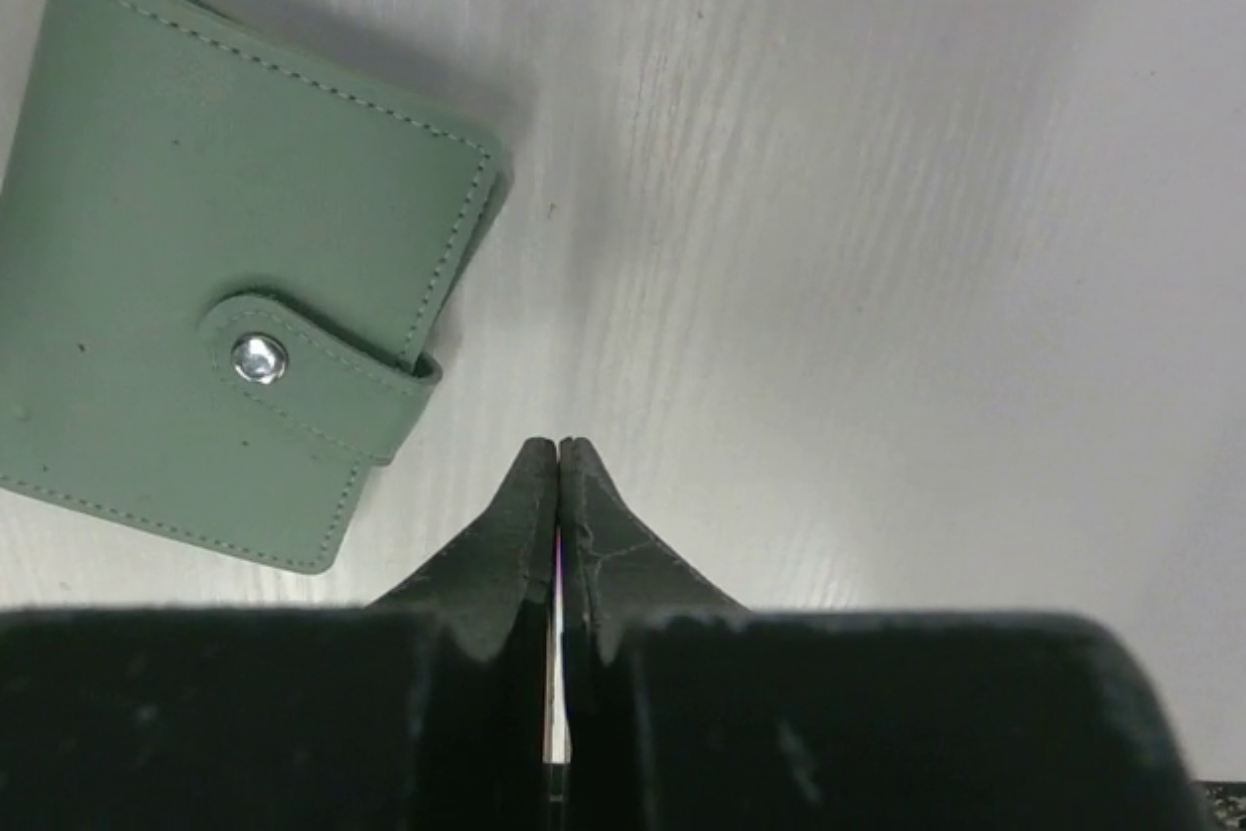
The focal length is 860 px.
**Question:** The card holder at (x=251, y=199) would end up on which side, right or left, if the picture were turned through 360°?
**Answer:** Left.

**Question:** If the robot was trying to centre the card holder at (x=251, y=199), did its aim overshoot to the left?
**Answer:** No.

